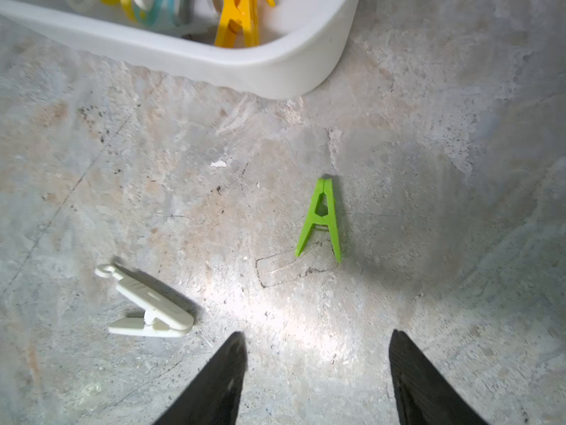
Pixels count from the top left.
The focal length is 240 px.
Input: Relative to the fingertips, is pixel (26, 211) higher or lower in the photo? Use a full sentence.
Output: Pixel (26, 211) is higher in the photo.
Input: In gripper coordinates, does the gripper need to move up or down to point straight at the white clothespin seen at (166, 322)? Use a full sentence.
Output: In the gripper's frame, the vertical direction toward the white clothespin seen at (166, 322) is down.
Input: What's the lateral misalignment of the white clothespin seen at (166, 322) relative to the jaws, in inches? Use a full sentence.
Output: Measured sideways from the fingers, the position of the white clothespin seen at (166, 322) is 3.8in to the left.
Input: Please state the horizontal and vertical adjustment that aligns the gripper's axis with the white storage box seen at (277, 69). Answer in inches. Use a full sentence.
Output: To line the gripper up with the white storage box seen at (277, 69) in its own frame, it should move 0.7in to the left and 3.6in up.
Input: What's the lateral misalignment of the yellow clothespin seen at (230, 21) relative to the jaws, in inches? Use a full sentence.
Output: Measured sideways from the fingers, the position of the yellow clothespin seen at (230, 21) is 2.1in to the left.
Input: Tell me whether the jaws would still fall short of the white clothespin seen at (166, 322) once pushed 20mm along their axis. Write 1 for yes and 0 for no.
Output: 1
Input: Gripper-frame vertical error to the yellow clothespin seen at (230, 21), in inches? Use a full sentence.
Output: The up/down offset of the yellow clothespin seen at (230, 21) from the tool axis, in gripper coordinates, is 4.7in up.
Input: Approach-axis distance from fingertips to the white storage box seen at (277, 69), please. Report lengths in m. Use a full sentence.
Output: Depth-wise, along the approach, the white storage box seen at (277, 69) lies in front of the fingers by 0.057m.
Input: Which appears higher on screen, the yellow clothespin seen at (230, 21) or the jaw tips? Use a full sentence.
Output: The yellow clothespin seen at (230, 21) is higher in the photo.
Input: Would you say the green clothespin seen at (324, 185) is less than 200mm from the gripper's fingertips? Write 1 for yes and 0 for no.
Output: 1
